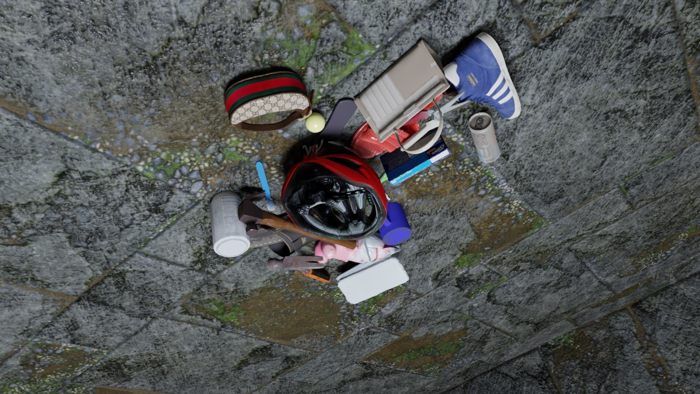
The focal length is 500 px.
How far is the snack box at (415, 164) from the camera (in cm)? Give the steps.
Opposite edges: (384, 172), (448, 148)
True size across the line of sight: about 15.4 cm
Size in pixels = sqrt((448 - 384)^2 + (172 - 148)^2) = 68 px
Distance = focal length * true size / size in pixels = 500 * 15.4 / 68 = 113.2 cm
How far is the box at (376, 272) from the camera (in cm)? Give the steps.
Opposite edges: (341, 291), (402, 265)
True size across the line of sight: about 19.6 cm
Size in pixels = sqrt((402 - 341)^2 + (291 - 265)^2) = 66 px
Distance = focal length * true size / size in pixels = 500 * 19.6 / 66 = 148.5 cm
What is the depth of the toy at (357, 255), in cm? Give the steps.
Opposite edges: (315, 255), (392, 246)
True size across the line of sight: about 21.3 cm
Size in pixels = sqrt((392 - 315)^2 + (255 - 246)^2) = 78 px
Distance = focal length * true size / size in pixels = 500 * 21.3 / 78 = 136.5 cm
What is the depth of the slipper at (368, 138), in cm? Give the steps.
Opposite edges: (351, 139), (427, 117)
True size across the line of sight: about 16.7 cm
Size in pixels = sqrt((427 - 351)^2 + (139 - 117)^2) = 79 px
Distance = focal length * true size / size in pixels = 500 * 16.7 / 79 = 105.7 cm
